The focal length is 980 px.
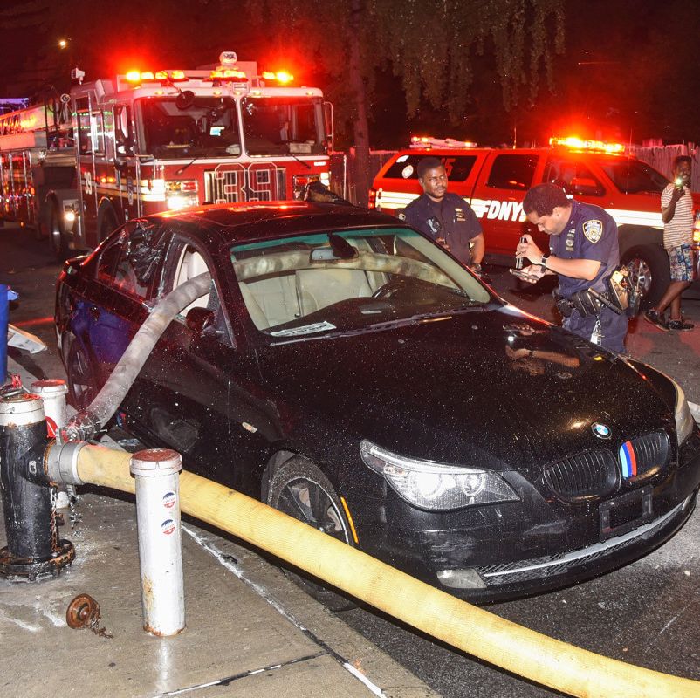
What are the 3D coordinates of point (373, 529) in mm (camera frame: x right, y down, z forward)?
(87, 681, 3693)

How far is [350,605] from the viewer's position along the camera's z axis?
13.1 ft

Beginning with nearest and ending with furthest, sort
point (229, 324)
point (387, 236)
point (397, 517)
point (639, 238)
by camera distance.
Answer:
point (397, 517)
point (229, 324)
point (387, 236)
point (639, 238)

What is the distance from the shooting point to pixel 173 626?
3.56 metres

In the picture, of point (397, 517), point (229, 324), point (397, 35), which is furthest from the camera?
point (397, 35)

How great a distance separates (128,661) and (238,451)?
1210 mm

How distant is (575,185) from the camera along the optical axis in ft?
40.1

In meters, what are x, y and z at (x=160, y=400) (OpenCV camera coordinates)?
(-0.99, 0.27, 5.07)

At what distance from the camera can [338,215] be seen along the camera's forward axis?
5.50 metres

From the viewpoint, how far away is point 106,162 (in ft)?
45.2

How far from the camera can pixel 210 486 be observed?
3.61 meters

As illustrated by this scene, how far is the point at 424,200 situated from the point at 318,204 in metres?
1.63

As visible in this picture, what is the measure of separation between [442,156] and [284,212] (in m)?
9.18

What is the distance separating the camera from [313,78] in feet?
87.2

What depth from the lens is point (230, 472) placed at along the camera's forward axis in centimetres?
448

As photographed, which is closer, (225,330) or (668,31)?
(225,330)

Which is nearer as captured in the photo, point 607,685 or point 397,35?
point 607,685

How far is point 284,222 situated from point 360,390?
1499mm

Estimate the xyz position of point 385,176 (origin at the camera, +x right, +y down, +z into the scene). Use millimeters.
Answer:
(550, -2684, 15211)

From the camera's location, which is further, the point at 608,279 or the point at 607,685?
the point at 608,279

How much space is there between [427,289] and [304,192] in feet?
23.8

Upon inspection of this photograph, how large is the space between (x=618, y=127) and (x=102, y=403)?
31196mm

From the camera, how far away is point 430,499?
3615 mm
